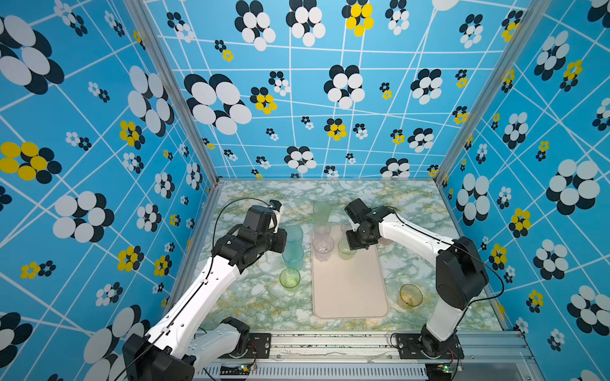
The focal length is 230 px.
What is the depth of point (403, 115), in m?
0.999
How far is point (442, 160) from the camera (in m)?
1.174
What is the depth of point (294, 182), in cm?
122.1
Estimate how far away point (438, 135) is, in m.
1.073
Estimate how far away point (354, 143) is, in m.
1.110
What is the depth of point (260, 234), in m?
0.590
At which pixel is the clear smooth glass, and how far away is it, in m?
(323, 245), 0.957 m
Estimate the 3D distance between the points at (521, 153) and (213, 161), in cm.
126.6
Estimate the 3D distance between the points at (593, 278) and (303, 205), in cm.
93.8
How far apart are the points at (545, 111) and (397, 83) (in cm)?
45.8
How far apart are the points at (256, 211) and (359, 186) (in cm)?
74.9
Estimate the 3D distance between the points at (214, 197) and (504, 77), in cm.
129.9
